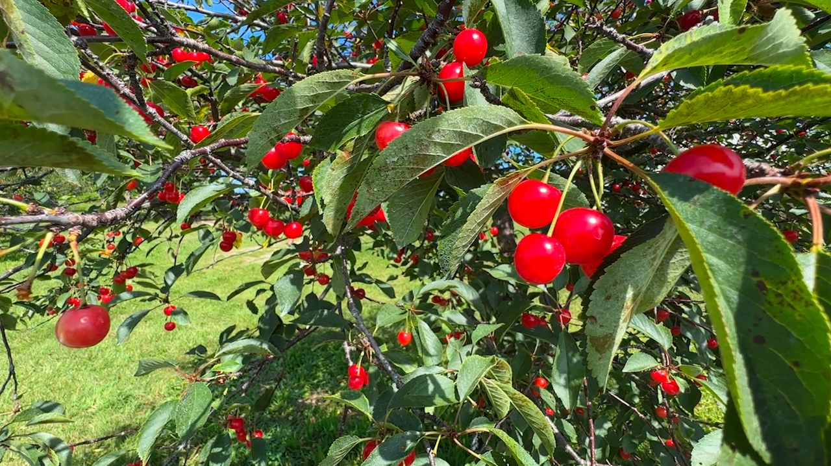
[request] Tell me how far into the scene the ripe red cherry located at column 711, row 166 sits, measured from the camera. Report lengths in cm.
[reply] Close to 12.6 centimeters.
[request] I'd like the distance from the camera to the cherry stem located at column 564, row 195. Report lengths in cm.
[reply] About 14.6 centimeters from the camera.
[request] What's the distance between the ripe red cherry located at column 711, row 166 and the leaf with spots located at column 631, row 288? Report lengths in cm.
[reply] Just about 3.7 centimeters.
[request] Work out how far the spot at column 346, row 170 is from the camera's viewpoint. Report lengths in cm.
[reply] That's 19.9 centimeters.
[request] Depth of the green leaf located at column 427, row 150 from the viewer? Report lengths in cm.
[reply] It's 15.3 centimeters away.
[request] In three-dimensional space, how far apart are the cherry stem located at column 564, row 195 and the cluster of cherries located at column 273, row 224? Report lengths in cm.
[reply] Roughly 29.4 centimeters in a straight line.
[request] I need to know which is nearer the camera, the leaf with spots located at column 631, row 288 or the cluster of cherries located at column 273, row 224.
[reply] The leaf with spots.
